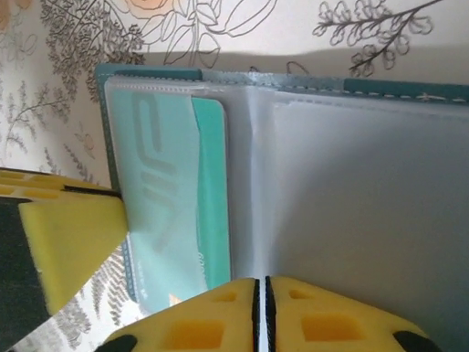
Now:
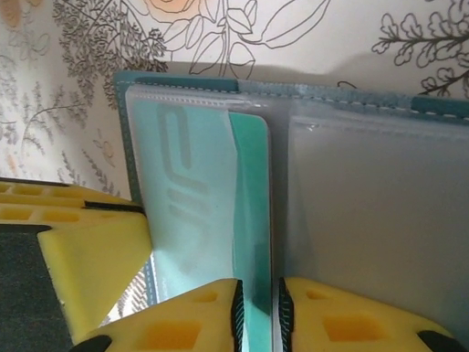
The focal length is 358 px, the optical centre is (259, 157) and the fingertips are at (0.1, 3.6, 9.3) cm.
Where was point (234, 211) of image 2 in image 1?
[197, 190]
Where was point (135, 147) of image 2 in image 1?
[113, 135]
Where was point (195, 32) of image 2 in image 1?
[169, 26]
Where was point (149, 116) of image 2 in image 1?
[124, 104]
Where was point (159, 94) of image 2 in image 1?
[133, 84]
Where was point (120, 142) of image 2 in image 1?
[101, 133]
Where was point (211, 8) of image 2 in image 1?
[183, 4]
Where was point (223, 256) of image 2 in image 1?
[189, 234]
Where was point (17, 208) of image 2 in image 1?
[0, 186]
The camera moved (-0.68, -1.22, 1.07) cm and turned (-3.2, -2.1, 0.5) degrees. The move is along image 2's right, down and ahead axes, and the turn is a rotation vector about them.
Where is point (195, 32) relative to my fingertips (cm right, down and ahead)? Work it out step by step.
In image 1: (169, 26)
Lens distortion: small
With the camera's turn undone = (169, 26) rotated by (3.2, 2.1, -0.5) degrees = (180, 5)
Disparity in y = 5 - 32 = -27 px
Pixels from centre = 5 - 157 = -152 px
Depth = (focal length · move down - pixels from centre · move ahead) / disparity = (358 · (-1.22) - (-152) · 1.07) / (-27) = (-436.76 - (-162.64)) / (-27) = -274.12 / (-27) = 10.2 cm
Right of the camera = (x - centre x) · depth / focal length = (195 - 259) · 10.2 / 358 = -1.8 cm
Down from the camera = (y - centre y) · depth / focal length = (32 - 157) · 10.2 / 358 = -3.6 cm
Offset = (right, down, depth) - fingertips = (-1.8, -3.6, 10.2) - (0.1, 3.6, 9.3) = (-1.9, -7.2, 0.9) cm
Between the fingers? no
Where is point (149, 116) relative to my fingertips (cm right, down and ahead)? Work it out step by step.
In image 1: (124, 104)
Lens distortion: small
With the camera's turn undone = (124, 104) rotated by (3.2, 2.1, -0.5) degrees = (137, 85)
Disparity in y = 85 - 116 = -31 px
Pixels from centre = 85 - 157 = -72 px
Depth = (focal length · move down - pixels from centre · move ahead) / disparity = (358 · (-1.22) - (-72) · 1.07) / (-31) = (-436.76 - (-77.04)) / (-31) = -359.72 / (-31) = 11.6 cm
Right of the camera = (x - centre x) · depth / focal length = (149 - 259) · 11.6 / 358 = -3.6 cm
Down from the camera = (y - centre y) · depth / focal length = (116 - 157) · 11.6 / 358 = -1.3 cm
Offset = (right, down, depth) - fingertips = (-3.6, -1.3, 11.6) - (0.1, 3.6, 9.3) = (-3.7, -4.9, 2.3) cm
Between the fingers? no
